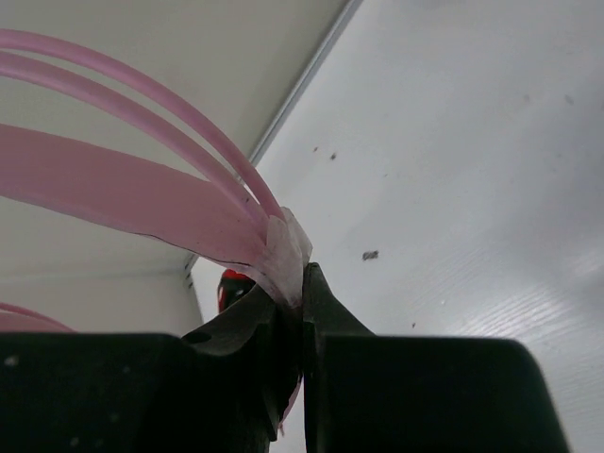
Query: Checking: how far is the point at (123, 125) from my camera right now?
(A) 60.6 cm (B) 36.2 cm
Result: A
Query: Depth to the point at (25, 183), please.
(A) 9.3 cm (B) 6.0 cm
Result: A
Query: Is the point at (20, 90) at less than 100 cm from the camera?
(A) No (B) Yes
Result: B
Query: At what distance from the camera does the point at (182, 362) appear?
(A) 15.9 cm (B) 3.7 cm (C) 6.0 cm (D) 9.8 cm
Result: B
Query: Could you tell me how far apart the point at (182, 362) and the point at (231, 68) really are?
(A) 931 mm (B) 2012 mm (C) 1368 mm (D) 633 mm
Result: D
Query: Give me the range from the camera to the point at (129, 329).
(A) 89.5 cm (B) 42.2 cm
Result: A
